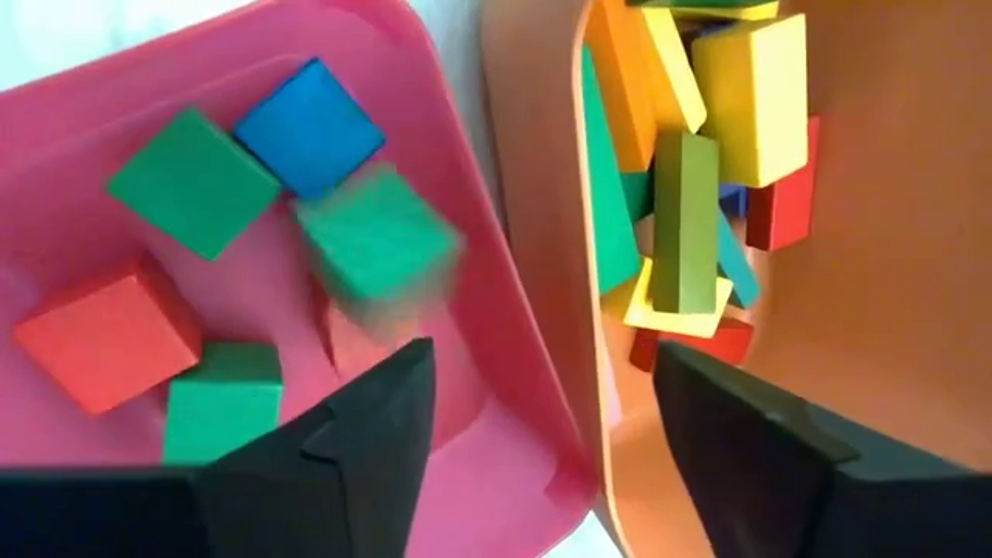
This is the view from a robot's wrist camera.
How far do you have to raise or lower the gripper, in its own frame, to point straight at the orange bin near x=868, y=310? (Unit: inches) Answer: down 1.8 inches
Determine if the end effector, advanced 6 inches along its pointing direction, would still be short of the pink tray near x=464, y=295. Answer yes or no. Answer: no
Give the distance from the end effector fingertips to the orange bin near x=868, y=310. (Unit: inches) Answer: 8.7 inches
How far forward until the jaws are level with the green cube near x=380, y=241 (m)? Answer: 0.040 meters
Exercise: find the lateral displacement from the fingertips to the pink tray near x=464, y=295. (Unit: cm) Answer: left 2.3 centimeters
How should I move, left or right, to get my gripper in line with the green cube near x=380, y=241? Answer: left
